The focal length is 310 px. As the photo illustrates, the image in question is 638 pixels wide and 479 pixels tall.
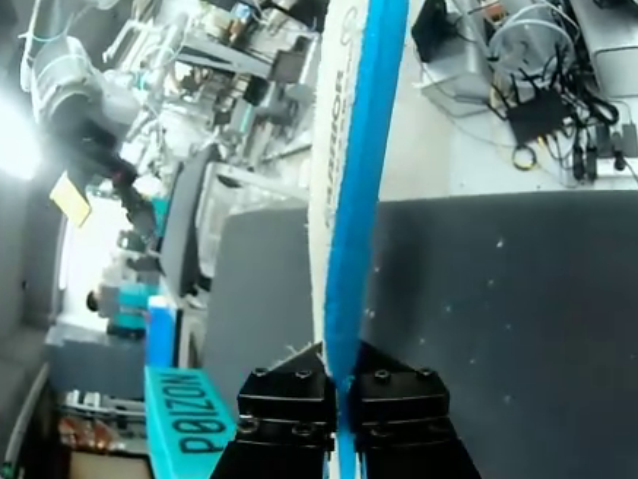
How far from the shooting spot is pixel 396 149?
1313 millimetres

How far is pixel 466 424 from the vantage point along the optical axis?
7.11 inches

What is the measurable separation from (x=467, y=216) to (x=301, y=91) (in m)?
1.86

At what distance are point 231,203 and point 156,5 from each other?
4.79 metres

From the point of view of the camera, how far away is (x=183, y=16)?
132.1cm

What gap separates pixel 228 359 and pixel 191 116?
3.73 meters

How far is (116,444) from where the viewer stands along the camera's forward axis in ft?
8.23

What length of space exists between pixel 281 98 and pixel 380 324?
2251 mm

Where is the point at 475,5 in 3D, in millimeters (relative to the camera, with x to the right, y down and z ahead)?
(539, -837, 755)

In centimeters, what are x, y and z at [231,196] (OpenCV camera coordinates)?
(-42.0, -20.3, 142.8)

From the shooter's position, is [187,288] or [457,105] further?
[187,288]

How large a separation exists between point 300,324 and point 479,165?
82.5 cm

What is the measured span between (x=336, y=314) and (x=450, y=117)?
1.11m

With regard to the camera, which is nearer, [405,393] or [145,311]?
[405,393]

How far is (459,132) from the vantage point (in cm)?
98.1

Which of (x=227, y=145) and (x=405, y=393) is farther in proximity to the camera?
(x=227, y=145)

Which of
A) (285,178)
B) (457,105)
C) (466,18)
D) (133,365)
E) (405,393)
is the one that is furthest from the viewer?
(285,178)

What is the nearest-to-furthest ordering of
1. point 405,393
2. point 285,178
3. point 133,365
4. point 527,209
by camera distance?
point 405,393
point 527,209
point 133,365
point 285,178

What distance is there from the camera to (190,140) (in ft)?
11.91

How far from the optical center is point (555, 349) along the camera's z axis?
144 millimetres

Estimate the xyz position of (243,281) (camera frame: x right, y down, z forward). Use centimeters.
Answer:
(-14.6, 8.0, 58.0)

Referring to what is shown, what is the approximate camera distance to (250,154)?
9.588ft

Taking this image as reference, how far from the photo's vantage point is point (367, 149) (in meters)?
0.06
